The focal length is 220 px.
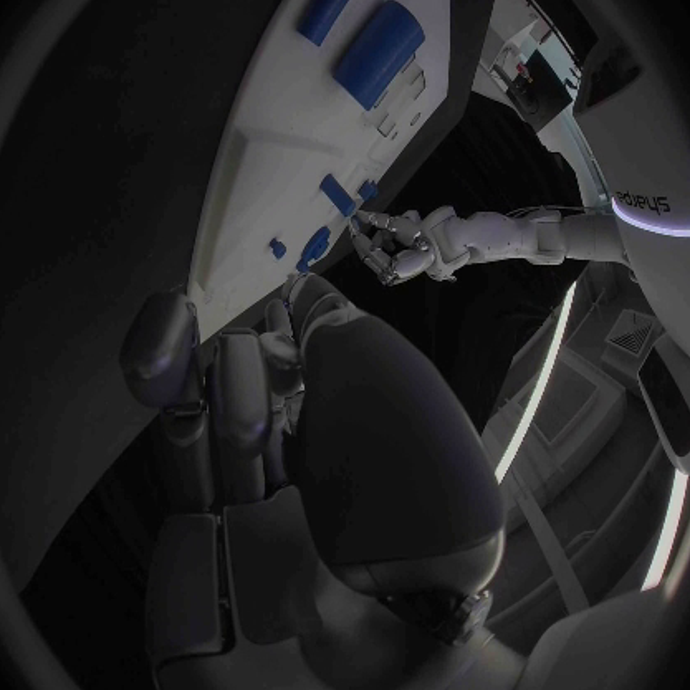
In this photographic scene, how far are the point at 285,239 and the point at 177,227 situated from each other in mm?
129

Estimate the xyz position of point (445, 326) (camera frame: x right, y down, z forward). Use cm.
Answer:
(50.7, -7.3, 106.0)

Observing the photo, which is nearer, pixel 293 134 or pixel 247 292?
pixel 293 134

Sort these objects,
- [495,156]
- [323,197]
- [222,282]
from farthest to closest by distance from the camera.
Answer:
[495,156], [323,197], [222,282]

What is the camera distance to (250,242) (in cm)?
15.8

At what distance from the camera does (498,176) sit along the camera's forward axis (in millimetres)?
1070

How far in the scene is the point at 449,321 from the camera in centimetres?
106.0

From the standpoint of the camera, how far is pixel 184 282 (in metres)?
0.14

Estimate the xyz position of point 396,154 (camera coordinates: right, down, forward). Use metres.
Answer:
(0.093, -0.270, 0.338)

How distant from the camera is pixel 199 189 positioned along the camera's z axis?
3.87 inches

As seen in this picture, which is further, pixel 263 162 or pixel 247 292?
pixel 247 292

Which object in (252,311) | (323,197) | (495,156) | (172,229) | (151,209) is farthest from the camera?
(495,156)

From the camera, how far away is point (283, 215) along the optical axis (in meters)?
0.18

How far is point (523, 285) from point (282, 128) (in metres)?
1.51

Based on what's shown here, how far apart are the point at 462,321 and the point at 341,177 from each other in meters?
1.04

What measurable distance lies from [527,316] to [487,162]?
0.81 meters

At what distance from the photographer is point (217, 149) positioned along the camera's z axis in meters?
0.09

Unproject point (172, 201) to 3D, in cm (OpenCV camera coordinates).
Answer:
(-9.0, -6.1, 8.7)

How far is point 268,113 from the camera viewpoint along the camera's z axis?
9.2 cm

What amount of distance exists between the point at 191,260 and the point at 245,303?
15.0cm

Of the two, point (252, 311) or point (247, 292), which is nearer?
point (247, 292)

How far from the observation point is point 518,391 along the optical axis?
7.975ft

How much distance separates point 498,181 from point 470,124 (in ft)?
1.09
